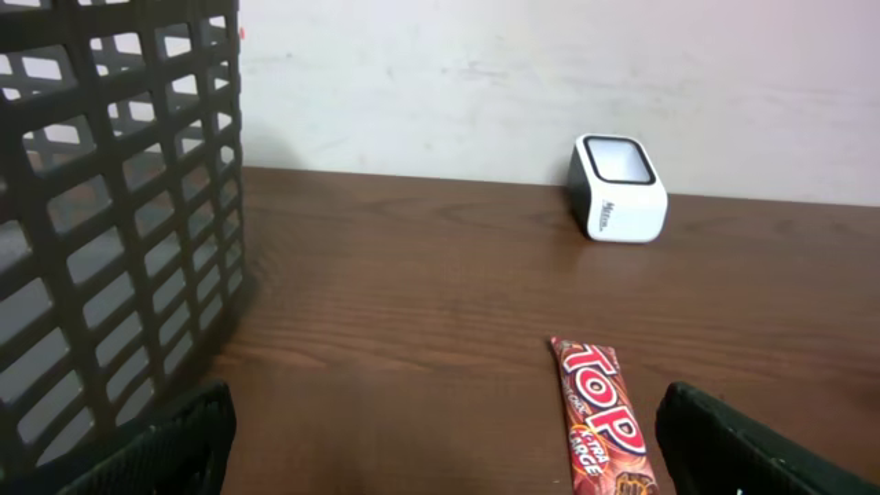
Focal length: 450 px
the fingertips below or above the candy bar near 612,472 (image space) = above
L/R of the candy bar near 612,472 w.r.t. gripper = right
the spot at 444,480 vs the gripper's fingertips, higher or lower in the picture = lower
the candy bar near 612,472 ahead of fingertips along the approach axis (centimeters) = 10
